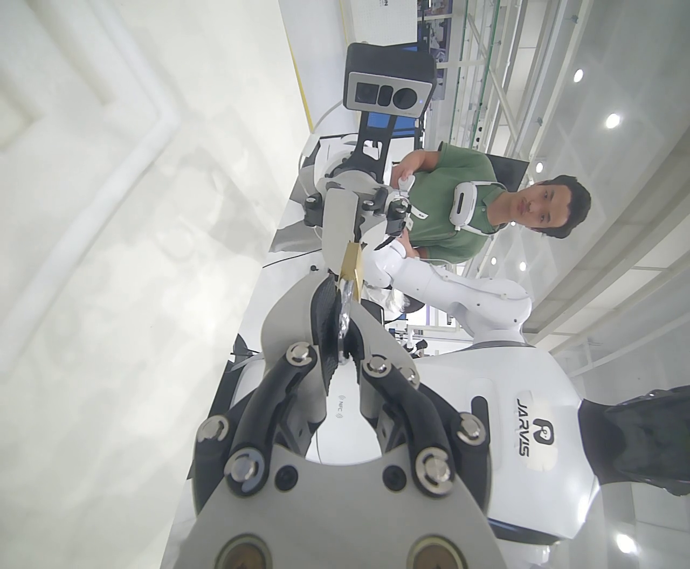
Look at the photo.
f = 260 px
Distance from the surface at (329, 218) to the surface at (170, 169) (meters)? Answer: Around 0.283 metres
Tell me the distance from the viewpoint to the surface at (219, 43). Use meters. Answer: Around 0.387 metres
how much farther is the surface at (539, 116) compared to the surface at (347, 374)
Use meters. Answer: Around 3.300 metres
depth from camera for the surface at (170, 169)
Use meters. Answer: Around 0.330 metres
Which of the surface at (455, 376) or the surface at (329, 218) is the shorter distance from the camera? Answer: The surface at (329, 218)
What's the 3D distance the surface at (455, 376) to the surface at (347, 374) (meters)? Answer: Around 0.192 metres
